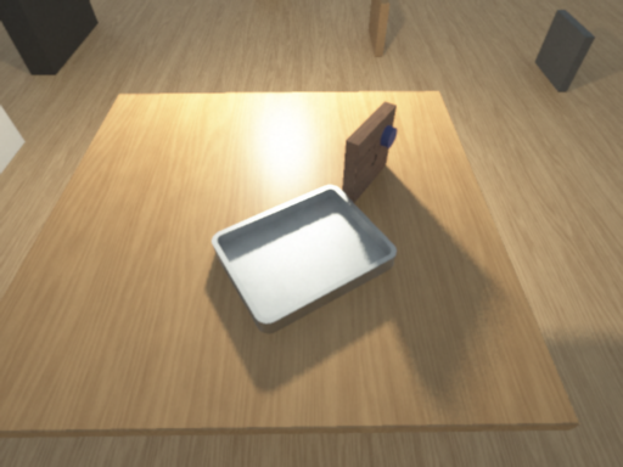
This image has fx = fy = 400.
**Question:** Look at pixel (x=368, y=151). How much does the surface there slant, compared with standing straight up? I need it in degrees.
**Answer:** 1

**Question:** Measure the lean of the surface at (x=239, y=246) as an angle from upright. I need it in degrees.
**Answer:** 90

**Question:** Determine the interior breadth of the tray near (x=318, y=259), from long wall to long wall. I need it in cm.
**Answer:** 18.6

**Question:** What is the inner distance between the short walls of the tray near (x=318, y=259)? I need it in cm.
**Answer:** 24.2

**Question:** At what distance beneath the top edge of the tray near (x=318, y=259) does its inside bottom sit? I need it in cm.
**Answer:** 2.5

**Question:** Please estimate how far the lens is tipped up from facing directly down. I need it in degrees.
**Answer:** 41

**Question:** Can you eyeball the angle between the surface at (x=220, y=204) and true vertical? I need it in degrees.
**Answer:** 90

